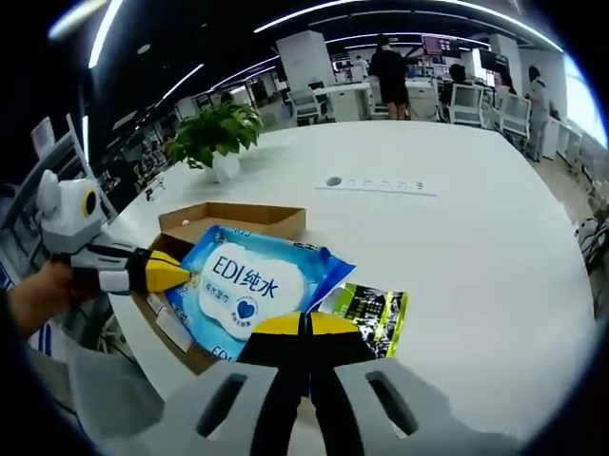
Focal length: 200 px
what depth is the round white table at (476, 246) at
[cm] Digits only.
24.5

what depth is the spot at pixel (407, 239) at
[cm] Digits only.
30.6

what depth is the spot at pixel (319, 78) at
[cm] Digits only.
430.3

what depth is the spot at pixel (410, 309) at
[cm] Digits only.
22.2

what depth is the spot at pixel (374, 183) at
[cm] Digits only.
44.6

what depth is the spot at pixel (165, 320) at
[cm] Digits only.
22.2

